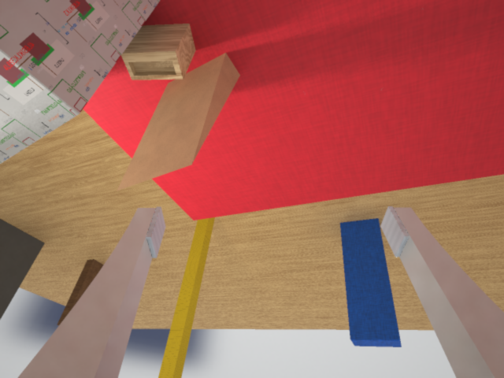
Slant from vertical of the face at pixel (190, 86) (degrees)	0
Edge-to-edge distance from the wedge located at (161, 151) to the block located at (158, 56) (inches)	0.9
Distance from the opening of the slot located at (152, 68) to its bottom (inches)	0.4
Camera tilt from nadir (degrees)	52
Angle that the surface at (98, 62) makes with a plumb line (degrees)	0
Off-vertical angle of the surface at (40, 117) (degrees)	90
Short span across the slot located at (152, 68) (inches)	0.7
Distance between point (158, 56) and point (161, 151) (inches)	4.7
